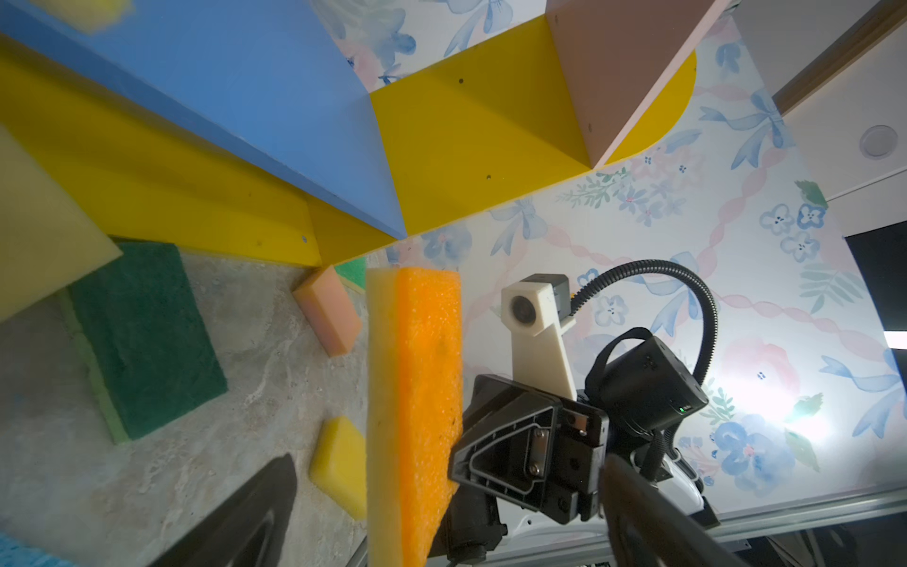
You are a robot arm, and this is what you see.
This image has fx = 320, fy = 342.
Prompt: Would it be a mistake to describe the orange sponge at pixel column 322, row 298 as being to the right of the green sponge at pixel column 133, row 320 in this photo?
Response: no

Prompt: Which of the orange sponge at pixel column 322, row 298 or the green sponge at pixel column 133, row 320 would a right-to-left scan of the image pass over second?
Response: the green sponge

